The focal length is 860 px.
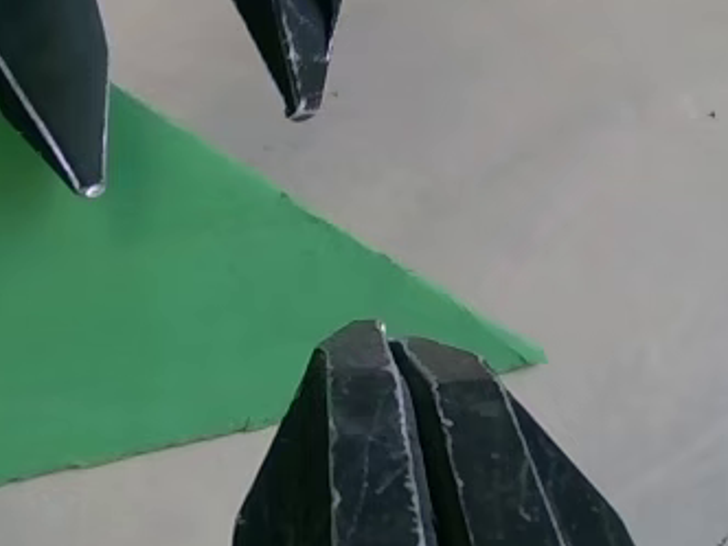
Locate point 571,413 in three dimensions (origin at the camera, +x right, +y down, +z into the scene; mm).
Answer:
(37, 25, 155)

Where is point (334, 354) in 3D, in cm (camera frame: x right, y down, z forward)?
(-0.3, 0.8, 8.3)

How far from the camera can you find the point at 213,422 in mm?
143

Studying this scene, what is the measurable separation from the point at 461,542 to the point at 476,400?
0.017 m

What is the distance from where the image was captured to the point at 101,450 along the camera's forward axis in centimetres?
14.1

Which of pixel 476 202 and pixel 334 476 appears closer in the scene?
pixel 334 476

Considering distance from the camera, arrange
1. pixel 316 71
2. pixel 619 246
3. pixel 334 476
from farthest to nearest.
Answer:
pixel 619 246, pixel 316 71, pixel 334 476

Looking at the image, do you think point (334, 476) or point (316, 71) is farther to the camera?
point (316, 71)

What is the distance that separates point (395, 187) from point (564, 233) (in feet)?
0.120

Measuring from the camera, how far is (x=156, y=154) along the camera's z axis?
16.6 centimetres

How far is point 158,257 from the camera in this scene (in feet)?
0.512

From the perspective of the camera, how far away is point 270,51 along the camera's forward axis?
13.3cm

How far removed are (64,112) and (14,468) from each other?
6.1 cm

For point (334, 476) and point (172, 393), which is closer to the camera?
point (334, 476)

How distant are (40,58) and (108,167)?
25 millimetres

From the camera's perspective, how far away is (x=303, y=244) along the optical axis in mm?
164

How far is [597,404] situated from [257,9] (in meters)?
0.090

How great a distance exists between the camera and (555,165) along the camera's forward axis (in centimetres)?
19.4

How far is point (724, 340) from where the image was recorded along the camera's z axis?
6.55 inches

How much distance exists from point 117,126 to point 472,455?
12.1 cm

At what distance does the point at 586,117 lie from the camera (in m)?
0.206

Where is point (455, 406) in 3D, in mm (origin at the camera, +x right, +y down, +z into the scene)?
(8, 12, 76)

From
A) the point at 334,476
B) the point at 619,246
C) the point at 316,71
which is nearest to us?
the point at 334,476
